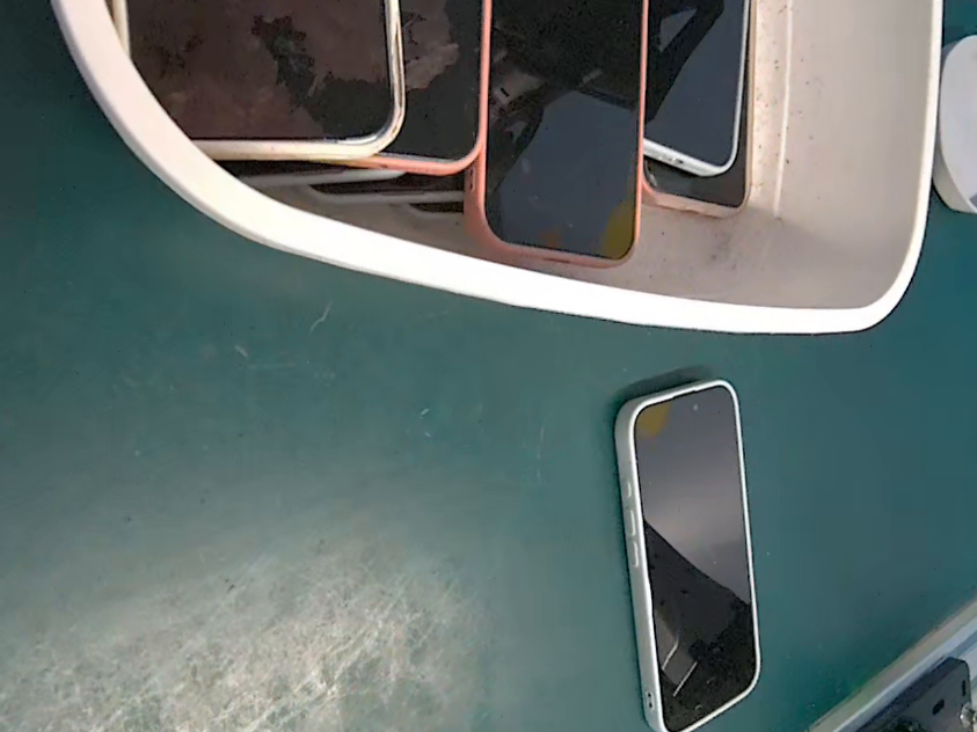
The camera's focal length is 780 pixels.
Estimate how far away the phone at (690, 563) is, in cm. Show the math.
Real size ≈ 15.0 cm
Opposite edges: (674, 389), (705, 721)
Size in pixels = √((705 − 674)² + (721 − 389)²) = 333 px
Distance = focal length × real size ÷ size in pixels = 780 × 15.0 ÷ 333 = 35.1 cm
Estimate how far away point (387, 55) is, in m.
0.223
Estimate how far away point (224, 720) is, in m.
0.248
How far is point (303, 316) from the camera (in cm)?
26.2
